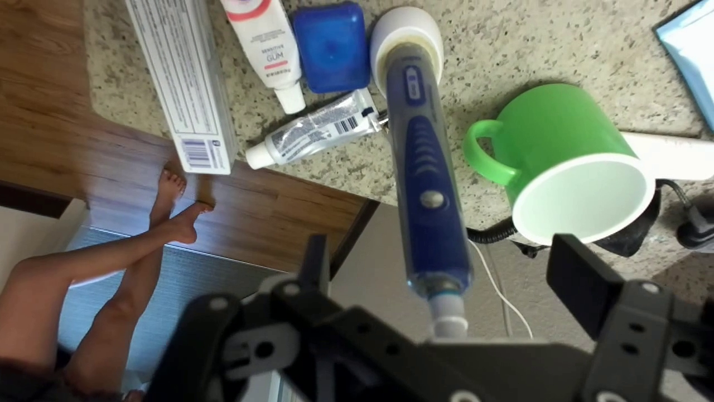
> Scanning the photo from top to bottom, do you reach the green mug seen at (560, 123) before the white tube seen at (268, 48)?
no
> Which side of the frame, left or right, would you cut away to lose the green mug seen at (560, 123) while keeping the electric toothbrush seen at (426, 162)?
right
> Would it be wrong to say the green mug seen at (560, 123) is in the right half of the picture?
no
